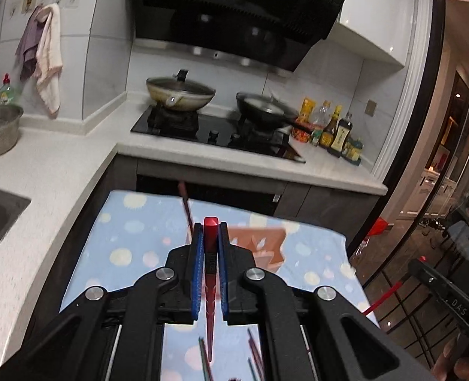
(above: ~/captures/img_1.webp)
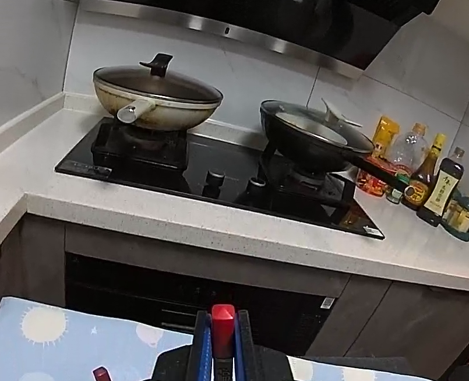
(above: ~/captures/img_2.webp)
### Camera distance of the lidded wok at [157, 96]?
716 mm

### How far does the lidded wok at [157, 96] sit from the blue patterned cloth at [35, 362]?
553 mm

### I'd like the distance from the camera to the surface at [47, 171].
646 mm

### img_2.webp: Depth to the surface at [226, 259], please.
674 mm

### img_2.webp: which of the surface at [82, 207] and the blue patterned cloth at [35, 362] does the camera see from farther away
the surface at [82, 207]

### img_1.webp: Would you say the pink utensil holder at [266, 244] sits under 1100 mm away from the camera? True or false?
true

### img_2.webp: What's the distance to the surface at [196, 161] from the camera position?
908 mm

